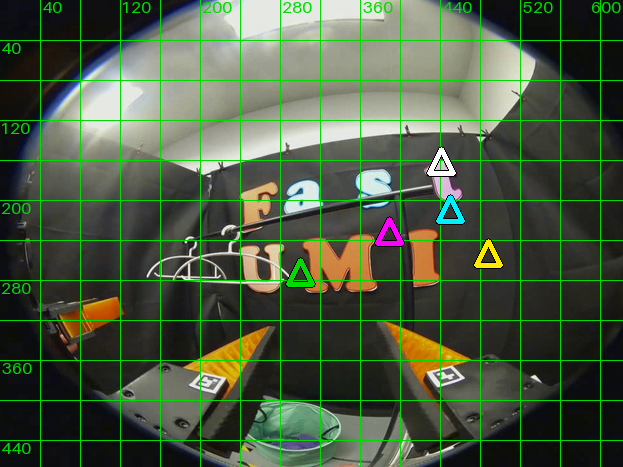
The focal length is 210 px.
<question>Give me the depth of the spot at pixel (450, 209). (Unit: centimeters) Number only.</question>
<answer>91.9</answer>
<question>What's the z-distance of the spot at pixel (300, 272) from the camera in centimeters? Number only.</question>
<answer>116.0</answer>
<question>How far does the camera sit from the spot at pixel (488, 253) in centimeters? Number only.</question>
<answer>79.4</answer>
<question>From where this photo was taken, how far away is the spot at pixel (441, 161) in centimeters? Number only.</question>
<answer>97.9</answer>
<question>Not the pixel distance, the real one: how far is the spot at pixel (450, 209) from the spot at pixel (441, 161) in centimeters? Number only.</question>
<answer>34.5</answer>
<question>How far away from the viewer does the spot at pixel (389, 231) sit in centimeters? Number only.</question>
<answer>101.3</answer>
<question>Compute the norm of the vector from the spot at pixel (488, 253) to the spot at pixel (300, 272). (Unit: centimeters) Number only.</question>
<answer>105.2</answer>
